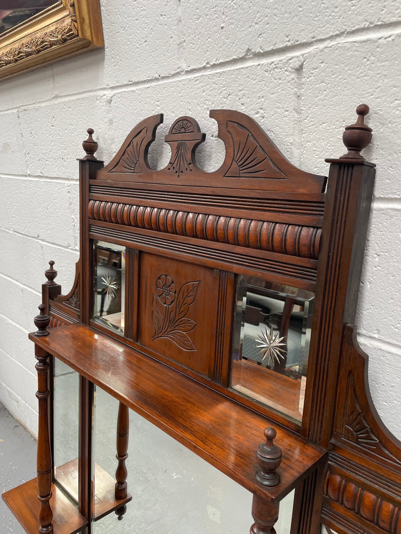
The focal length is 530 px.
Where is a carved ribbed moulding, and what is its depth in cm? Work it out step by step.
Location: (212, 227)
Edges: (87, 208), (318, 243)
Size in the image = √((318 − 87)² + (243 − 208)²) = 234 px
True size ≈ 36.9 cm
Distance from the camera = focal length × true size ÷ size in the image = 530 × 36.9 ÷ 234 = 83.6 cm
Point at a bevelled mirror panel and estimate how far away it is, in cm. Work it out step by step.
Location: (65, 428)
Edges: (63, 363), (75, 503)
Size in the image = √((75 − 63)² + (503 − 363)²) = 141 px
True size ≈ 32.0 cm
Distance from the camera = focal length × true size ÷ size in the image = 530 × 32.0 ÷ 141 = 120.3 cm
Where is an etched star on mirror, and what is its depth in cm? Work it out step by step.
Location: (270, 345)
Edges: (265, 327), (278, 362)
Size in the image = √((278 − 265)² + (362 − 327)²) = 37 px
True size ≈ 5.9 cm
Distance from the camera = focal length × true size ÷ size in the image = 530 × 5.9 ÷ 37 = 84.5 cm
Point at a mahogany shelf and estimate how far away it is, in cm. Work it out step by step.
Location: (183, 408)
Edges: (31, 334), (302, 477)
Size in the image = √((302 − 31)² + (477 − 334)²) = 306 px
True size ≈ 47.8 cm
Distance from the camera = focal length × true size ÷ size in the image = 530 × 47.8 ÷ 306 = 82.8 cm
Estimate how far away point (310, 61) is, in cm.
76.7
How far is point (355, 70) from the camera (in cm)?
72.6
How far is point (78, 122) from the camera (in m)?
1.207
